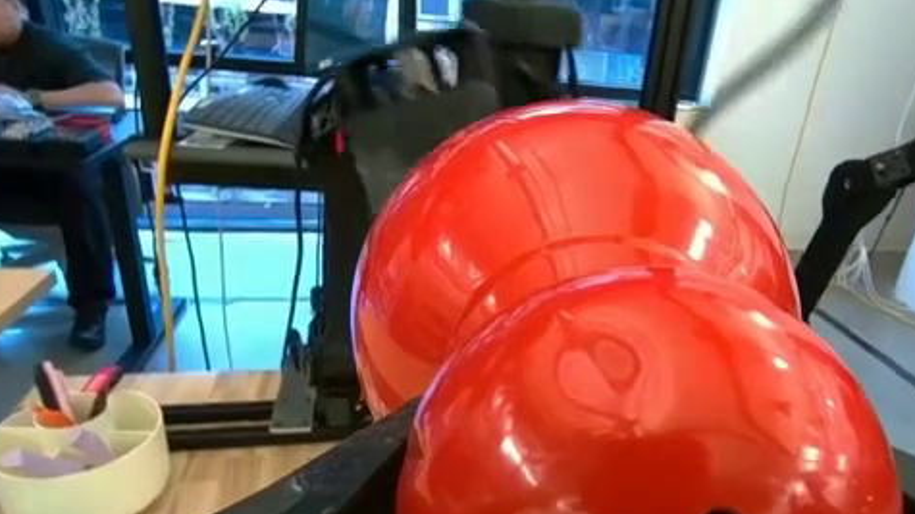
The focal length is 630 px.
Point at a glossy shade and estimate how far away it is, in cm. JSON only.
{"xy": [652, 497], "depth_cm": 6.5}
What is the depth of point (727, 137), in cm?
313.8
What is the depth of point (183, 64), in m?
0.927
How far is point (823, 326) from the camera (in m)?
2.954
